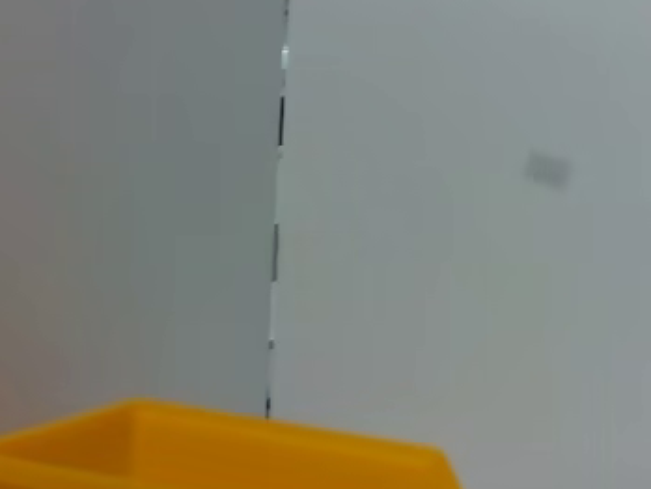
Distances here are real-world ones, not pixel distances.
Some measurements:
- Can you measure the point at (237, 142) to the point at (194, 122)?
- 5.9 cm.
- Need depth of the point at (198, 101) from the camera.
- 74.6 cm.
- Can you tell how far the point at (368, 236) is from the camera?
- 84.1 cm.
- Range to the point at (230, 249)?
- 79.8 cm.
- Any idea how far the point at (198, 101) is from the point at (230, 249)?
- 11.2 cm.
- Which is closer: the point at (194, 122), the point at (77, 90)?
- The point at (77, 90).
